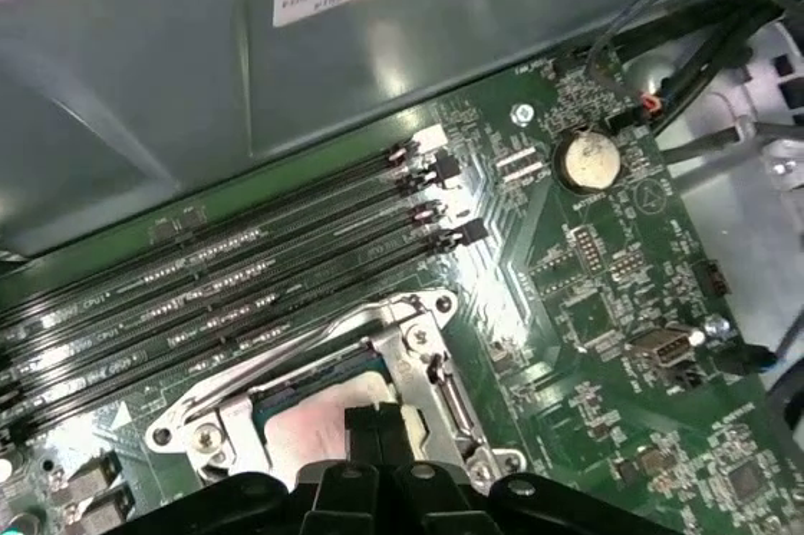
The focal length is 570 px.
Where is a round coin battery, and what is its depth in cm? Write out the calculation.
Location: (587, 159)
Endpoints: (554, 162), (620, 162)
Size in the image = 620 - 554 = 66 px
Actual size: about 2.2 cm
Distance = focal length * actual size / size in the image = 570 * 2.2 / 66 = 19.0 cm
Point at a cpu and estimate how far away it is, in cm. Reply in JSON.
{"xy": [309, 423], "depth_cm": 16.6}
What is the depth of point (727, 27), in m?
0.22
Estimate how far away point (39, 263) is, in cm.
16.6
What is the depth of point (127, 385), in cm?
16.6
